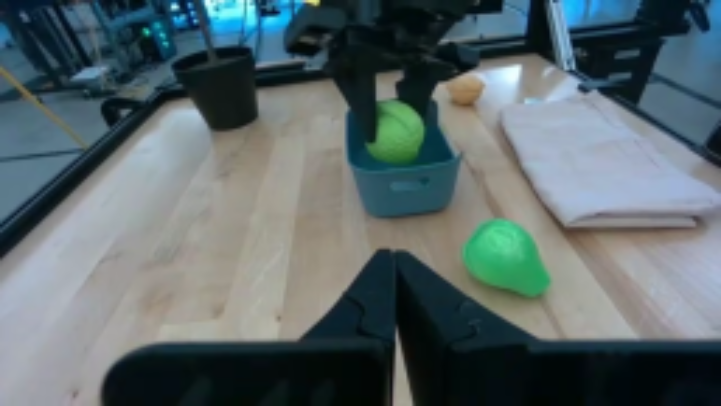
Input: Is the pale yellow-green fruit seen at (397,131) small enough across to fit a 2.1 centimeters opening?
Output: No
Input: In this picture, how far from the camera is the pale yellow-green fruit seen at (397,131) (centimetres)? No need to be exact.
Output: Roughly 31 centimeters from the viewpoint.
